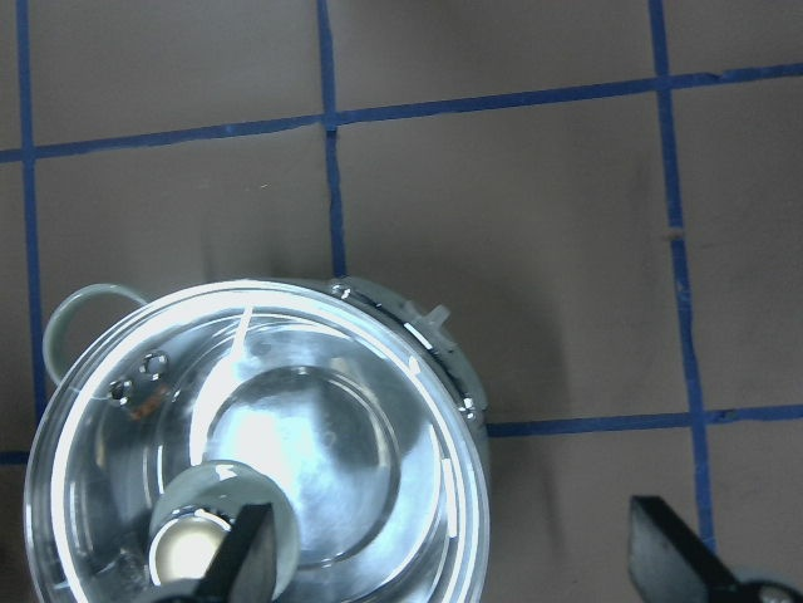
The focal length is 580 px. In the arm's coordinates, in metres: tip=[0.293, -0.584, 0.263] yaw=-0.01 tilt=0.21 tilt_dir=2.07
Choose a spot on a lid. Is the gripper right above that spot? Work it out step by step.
Lid: at (277, 380)
Spot straight below the gripper: (457, 442)
Gap right in the image ≈ -0.118 m
Gap up in the image ≈ 0.028 m
Image right, in the arm's axes = (cos(yaw), sin(yaw)) = (cos(-0.01), sin(-0.01)) = (1.000, -0.010)
Image up, in the arm's axes = (-sin(yaw), cos(yaw)) = (0.010, 1.000)
Move = gap right × image right + gap up × image up = -0.118 × (1.000, -0.010) + 0.028 × (0.010, 1.000) = (-0.118, 0.029) m
Goal = tip + move = (0.293, -0.584) + (-0.118, 0.029) = (0.175, -0.555) m
Length of the move = √((-0.118)² + 0.029²) = 0.122 m
Lined up (within 0.02 m)? 0.122 ≥ 0.02, so no
